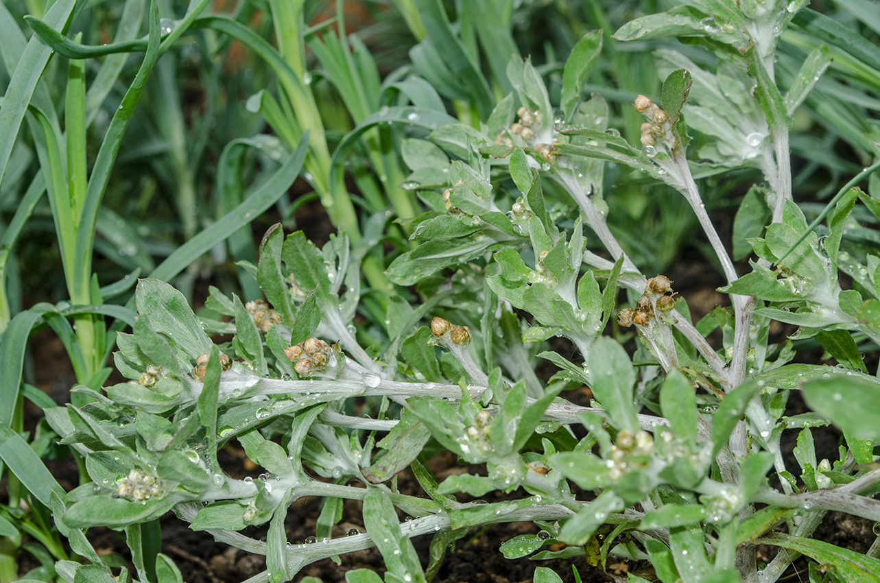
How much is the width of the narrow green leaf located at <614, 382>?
Maybe 0.7 centimetres.

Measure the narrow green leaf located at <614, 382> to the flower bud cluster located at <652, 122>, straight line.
Close to 6.1 centimetres.

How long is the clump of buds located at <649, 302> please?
It's 1.2 centimetres long.

